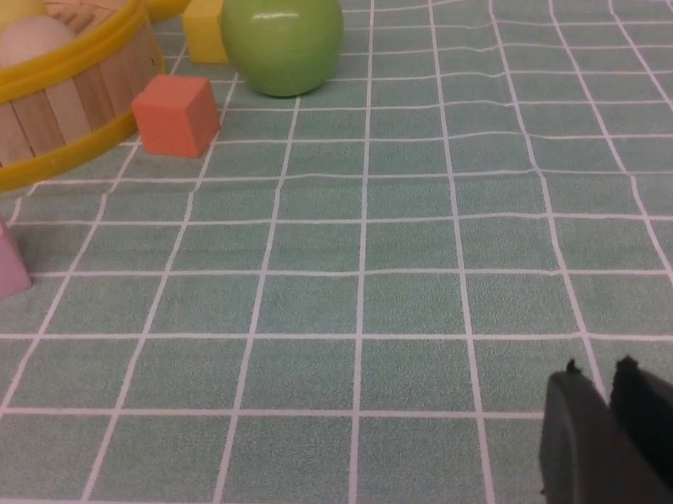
From where this photo was taken, how far away is the surface at (325, 289)? A rough figure will do. Answer in a sentence.
Measured from the camera, the surface at (325, 289) is 29cm away.

how far away is the surface at (79, 167) from the camera in this shot
A rough figure will do. Answer in a sentence.
The range from the camera to the surface at (79, 167) is 39cm.

How far away does the surface at (28, 222) sit from the point where this was shot? A rough figure will do. Answer in a sentence.
The camera is separated from the surface at (28, 222) by 35cm.

what is distance between the surface at (160, 451) and the surface at (325, 289)
A rough figure will do. Answer in a sentence.
Measured in 3D, the distance from the surface at (160, 451) to the surface at (325, 289) is 10cm.

Find the distance between the surface at (431, 487) and the camera. A rough figure will do. Answer in a sentence.
From where the picture was taken, the surface at (431, 487) is about 21cm away.

The surface at (160, 451) — depth? A rough figure will do. Answer in a sentence.
From the viewpoint of this photo, the surface at (160, 451) is 24cm away.

